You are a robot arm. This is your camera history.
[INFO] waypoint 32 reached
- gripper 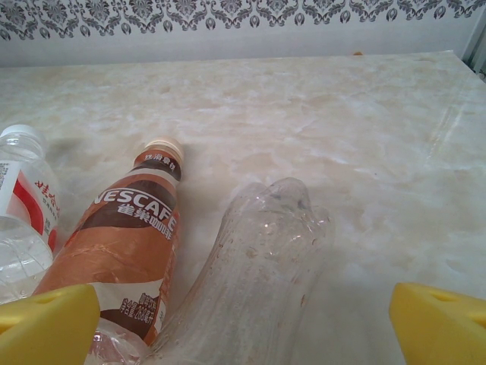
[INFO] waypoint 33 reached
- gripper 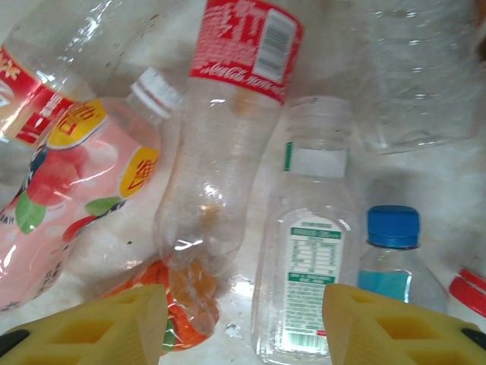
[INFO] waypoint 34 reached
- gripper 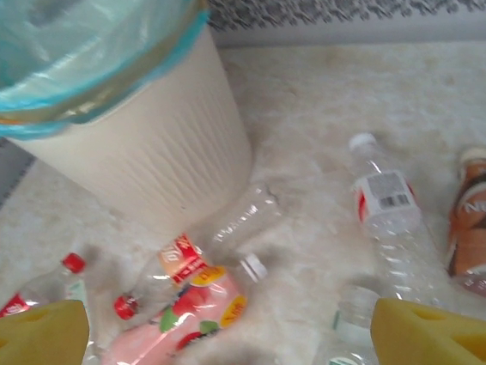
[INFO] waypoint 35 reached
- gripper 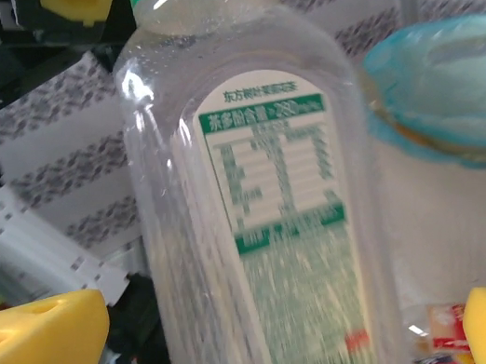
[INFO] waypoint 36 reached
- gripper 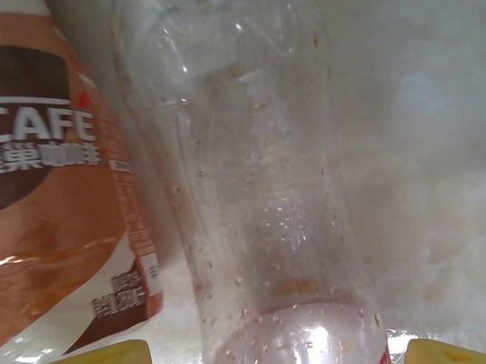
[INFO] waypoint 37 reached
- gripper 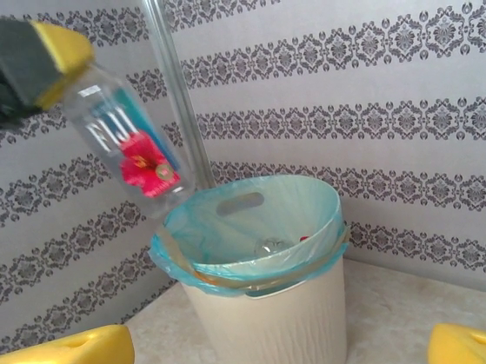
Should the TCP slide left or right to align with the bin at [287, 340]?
right
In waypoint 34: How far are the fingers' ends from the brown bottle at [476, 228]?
0.315 m
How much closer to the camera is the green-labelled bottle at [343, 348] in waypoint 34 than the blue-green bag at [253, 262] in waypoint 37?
0.074 m
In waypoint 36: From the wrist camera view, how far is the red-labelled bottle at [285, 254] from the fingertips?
0.063 m
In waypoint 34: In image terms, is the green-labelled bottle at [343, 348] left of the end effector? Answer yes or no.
no
